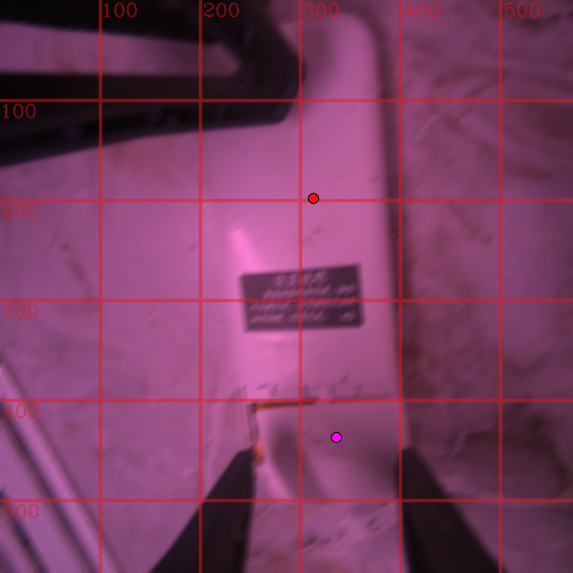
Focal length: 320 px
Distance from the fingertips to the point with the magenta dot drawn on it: 0.4 inches.
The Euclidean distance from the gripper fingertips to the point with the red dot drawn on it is 2.9 inches.
